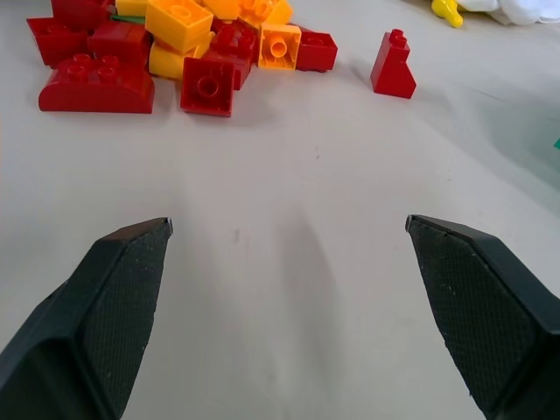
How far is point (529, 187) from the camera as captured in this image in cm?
20.1

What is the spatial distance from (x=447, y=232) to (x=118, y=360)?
0.256ft

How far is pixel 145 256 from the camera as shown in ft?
0.271

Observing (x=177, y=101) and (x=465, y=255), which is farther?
(x=177, y=101)

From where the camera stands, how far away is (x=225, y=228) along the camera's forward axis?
0.503 ft

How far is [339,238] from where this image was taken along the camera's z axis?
6.19 inches

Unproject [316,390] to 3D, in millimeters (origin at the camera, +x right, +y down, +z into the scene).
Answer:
(14, 60, 115)

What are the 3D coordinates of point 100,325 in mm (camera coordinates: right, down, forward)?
(-32, 21, 62)

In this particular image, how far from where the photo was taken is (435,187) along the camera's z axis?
19.0 centimetres

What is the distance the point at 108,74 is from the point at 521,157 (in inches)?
10.05

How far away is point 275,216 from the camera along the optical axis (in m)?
0.162

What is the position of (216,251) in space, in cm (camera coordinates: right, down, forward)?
(-2.5, 1.7, 14.5)

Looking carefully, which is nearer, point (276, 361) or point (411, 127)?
point (276, 361)

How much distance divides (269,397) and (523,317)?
0.081 m

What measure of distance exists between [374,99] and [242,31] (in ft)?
0.344

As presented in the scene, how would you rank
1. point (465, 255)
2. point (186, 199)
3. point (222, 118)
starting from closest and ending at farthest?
point (465, 255), point (186, 199), point (222, 118)

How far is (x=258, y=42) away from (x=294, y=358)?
21.0 cm

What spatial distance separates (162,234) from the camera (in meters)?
0.096

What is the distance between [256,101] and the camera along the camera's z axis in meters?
0.225

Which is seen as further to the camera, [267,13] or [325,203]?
[267,13]

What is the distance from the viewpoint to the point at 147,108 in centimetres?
19.3

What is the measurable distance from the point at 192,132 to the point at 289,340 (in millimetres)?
125

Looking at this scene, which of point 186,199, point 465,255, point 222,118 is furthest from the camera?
point 222,118
